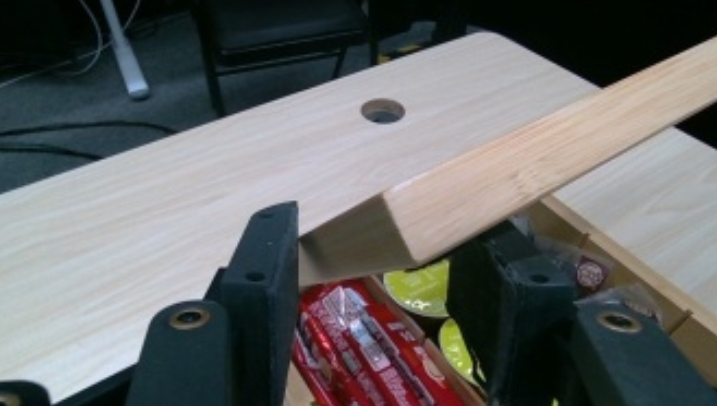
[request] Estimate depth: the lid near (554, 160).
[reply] 8.1 cm
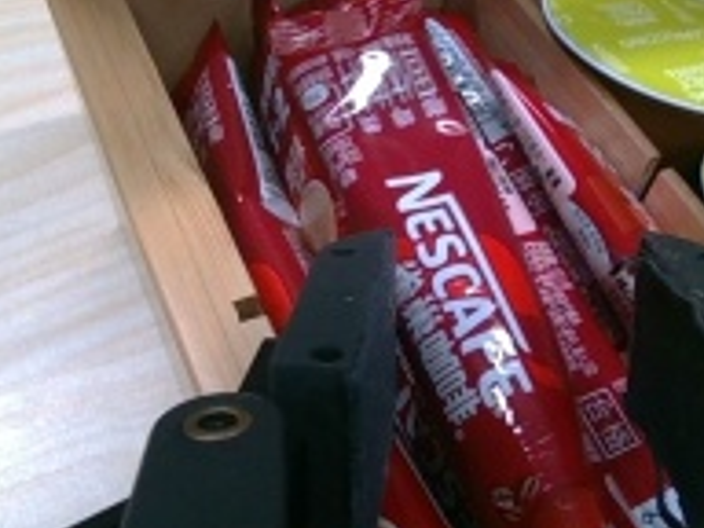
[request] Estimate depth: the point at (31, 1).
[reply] 25.4 cm
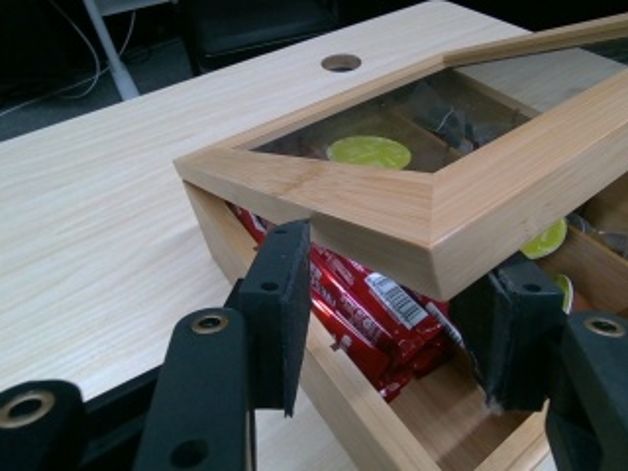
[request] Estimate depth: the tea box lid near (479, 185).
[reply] 8.8 cm
